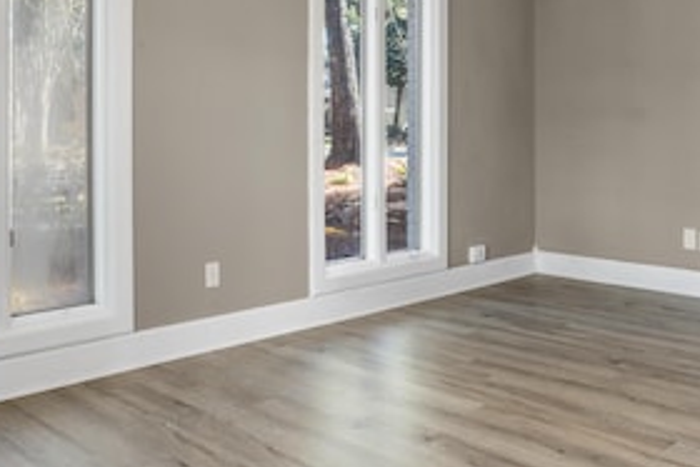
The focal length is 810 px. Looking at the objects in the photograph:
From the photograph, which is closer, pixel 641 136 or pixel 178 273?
pixel 178 273

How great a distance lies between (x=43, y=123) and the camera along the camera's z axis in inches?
149

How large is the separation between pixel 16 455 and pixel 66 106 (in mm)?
1536

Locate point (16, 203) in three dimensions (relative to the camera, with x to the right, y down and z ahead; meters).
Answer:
(-1.43, -0.15, 3.75)

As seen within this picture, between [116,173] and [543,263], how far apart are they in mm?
3373

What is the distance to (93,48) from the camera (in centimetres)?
387

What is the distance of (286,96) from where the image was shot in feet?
14.7

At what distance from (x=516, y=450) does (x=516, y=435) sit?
0.13 metres

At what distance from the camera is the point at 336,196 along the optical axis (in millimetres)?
4988

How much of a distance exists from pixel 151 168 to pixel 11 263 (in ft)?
2.37

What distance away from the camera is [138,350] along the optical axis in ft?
13.4

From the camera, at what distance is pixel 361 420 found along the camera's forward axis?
3318 mm

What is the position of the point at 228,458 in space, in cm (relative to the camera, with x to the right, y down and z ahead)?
(-40, 76, 302)

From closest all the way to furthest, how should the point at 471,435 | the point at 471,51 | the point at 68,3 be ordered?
the point at 471,435
the point at 68,3
the point at 471,51

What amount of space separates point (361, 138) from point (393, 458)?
2489mm

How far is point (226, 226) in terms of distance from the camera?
4329 millimetres

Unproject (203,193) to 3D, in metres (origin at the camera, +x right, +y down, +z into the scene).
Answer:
(-0.72, -0.22, 4.23)

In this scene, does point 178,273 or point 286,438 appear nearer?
point 286,438

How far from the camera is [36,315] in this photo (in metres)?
3.84

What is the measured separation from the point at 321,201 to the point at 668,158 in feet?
7.81

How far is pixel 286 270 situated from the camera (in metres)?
4.61

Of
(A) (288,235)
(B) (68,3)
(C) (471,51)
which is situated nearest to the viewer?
(B) (68,3)
